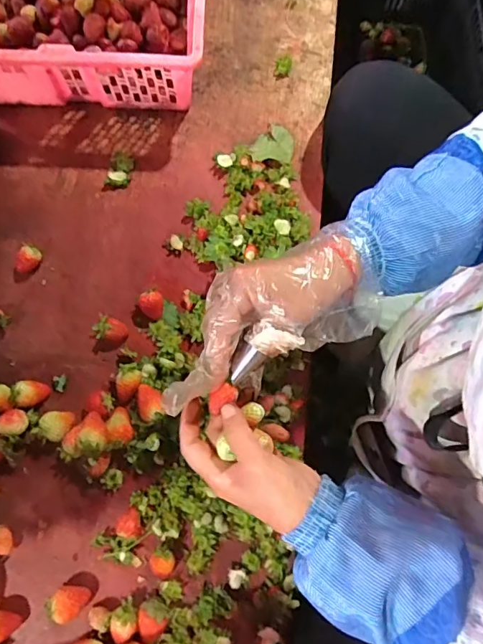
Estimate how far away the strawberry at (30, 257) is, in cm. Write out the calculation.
Edge pixels: (26, 244), (26, 274)
Real size ≈ 3.1 cm
Size in pixels = 274 - 244 = 30 px
Focal length ≈ 460 px
Depth = focal length · real size / size in pixels = 460 · 3.1 / 30 = 47.5 cm
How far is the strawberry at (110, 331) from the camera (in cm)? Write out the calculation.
Edge pixels: (92, 333), (129, 333)
Real size ≈ 3.7 cm
Size in pixels = 129 - 92 = 37 px
Depth = focal length · real size / size in pixels = 460 · 3.7 / 37 = 46.0 cm
